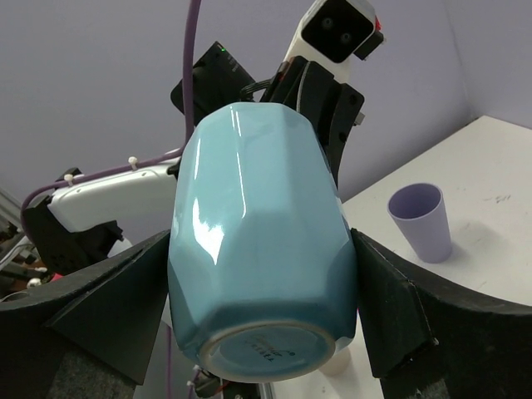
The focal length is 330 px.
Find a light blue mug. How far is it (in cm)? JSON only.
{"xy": [263, 259], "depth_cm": 10.3}
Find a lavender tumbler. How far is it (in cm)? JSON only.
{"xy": [416, 208], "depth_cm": 57.8}
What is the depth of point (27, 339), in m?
0.06
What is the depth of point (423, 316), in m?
0.07
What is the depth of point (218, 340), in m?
0.10
